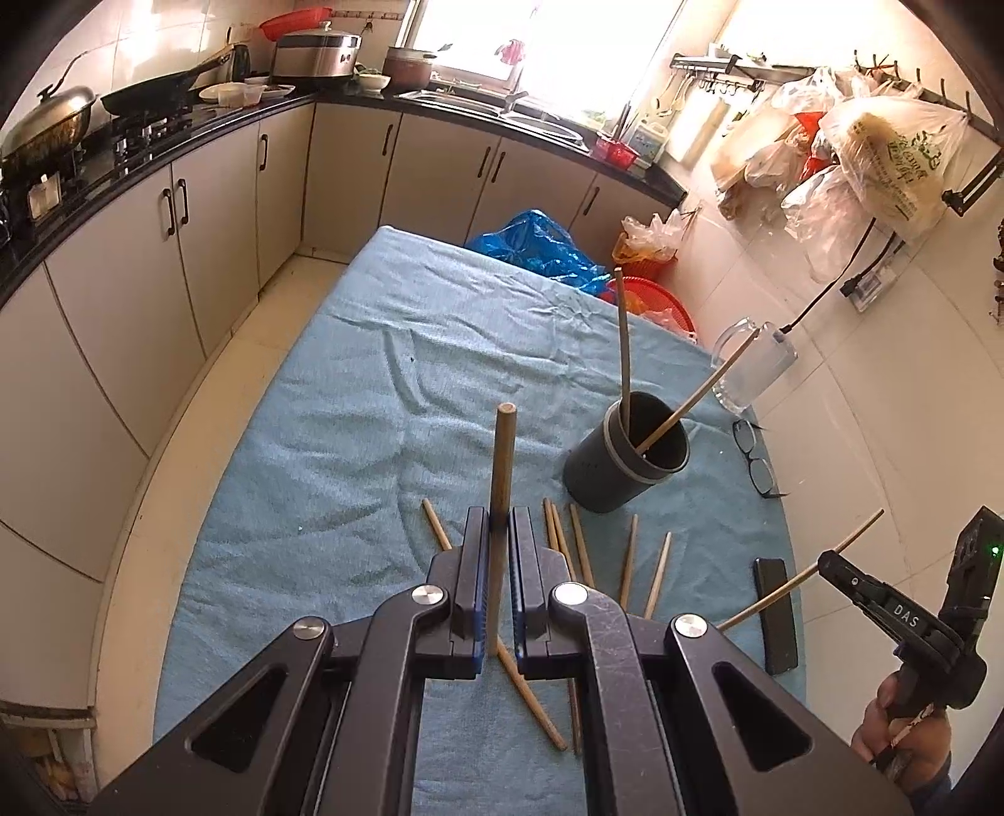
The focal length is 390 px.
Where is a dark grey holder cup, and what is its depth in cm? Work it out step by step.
Pixel: (604, 474)
Edges: (601, 422), (646, 489)
Size in the image = sqrt((646 - 601)^2 + (489 - 422)^2) = 81 px
Real size ≈ 6.9 cm
Depth = focal length * real size / size in the image = 390 * 6.9 / 81 = 33.2 cm
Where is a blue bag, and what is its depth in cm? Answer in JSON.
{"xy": [531, 241], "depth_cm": 87.3}
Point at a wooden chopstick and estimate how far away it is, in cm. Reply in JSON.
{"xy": [807, 574], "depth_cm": 17.0}
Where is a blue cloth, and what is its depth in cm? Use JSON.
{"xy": [374, 417], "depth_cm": 33.6}
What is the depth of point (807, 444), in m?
0.568
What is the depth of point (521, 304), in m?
0.517
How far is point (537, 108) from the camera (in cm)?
132.3
